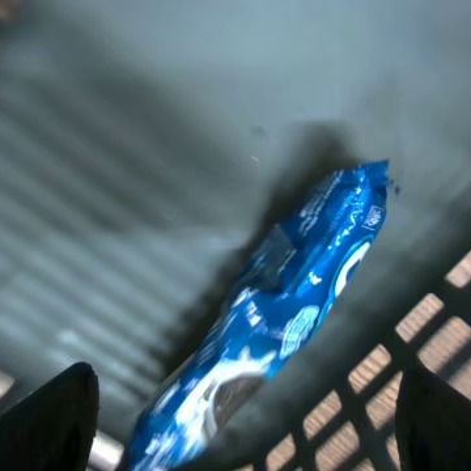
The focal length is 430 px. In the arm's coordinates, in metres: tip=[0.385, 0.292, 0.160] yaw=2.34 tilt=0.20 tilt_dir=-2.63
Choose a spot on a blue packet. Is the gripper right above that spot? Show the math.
Blue packet: pixel (296, 274)
Where the gripper would land: (226, 235)
Gap right in the image ≈ 0.028 m
Gap up in the image ≈ -0.004 m
Image right, in the arm's axes = (cos(yaw), sin(yaw)) = (cos(2.34), sin(2.34)) = (-0.696, 0.718)
Image up, in the arm's axes = (-sin(yaw), cos(yaw)) = (-0.718, -0.696)
Move = gap right × image right + gap up × image up = 0.028 × (-0.696, 0.718) + (-0.004) × (-0.718, -0.696) = (-0.017, 0.023) m
New position = tip + move = (0.385, 0.292) + (-0.017, 0.023) = (0.368, 0.315) m
Length of the move = √((-0.017)² + 0.023²) = 0.029 m
Lined up (within 0.02 m)? 0.029 ≥ 0.02, so no
